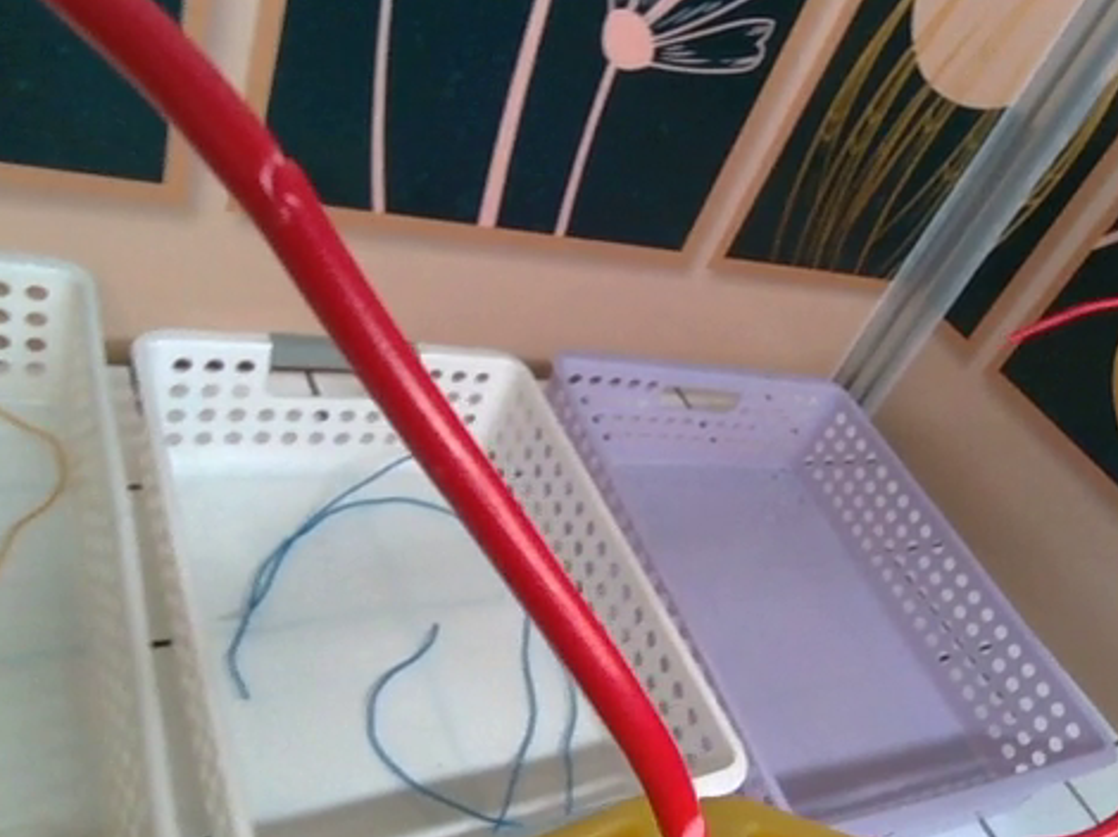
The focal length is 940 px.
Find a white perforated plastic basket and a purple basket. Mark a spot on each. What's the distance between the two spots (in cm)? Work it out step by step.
White perforated plastic basket: pixel (41, 747), depth ≈ 36.6 cm
Purple basket: pixel (893, 693), depth ≈ 61.6 cm
Offset across the image ≈ 39.3 cm
Depth offset = 61.6 − 36.6 = 25.0 cm
Total distance = √(offset across the image² + depth offset²) = √(39.3² + 25.0²) = 46.6 cm
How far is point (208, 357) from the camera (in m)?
0.46
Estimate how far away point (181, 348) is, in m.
0.45
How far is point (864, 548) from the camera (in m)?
0.70
